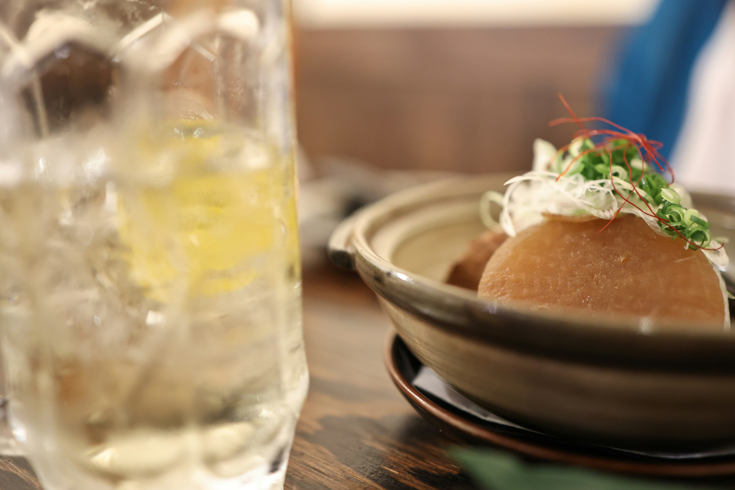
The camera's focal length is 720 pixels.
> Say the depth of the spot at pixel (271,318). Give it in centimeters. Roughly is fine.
17 centimeters.
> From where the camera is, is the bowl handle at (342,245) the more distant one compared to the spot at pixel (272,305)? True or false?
True.
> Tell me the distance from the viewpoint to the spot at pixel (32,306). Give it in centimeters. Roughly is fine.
16 centimeters.
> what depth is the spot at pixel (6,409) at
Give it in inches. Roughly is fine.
7 inches.
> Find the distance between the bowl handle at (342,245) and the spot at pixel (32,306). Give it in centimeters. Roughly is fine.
9 centimeters.
